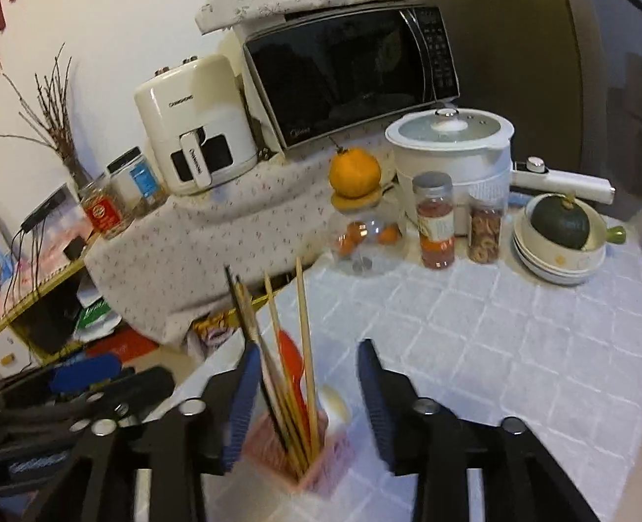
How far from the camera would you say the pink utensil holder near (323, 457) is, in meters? 0.209 meters
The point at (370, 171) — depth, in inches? 16.7 inches
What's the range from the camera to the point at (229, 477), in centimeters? 29.2 centimeters
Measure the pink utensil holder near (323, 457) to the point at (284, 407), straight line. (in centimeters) 5.9 centimeters
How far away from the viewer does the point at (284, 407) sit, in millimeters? 245 millimeters
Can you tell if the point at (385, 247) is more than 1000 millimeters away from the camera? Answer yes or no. no
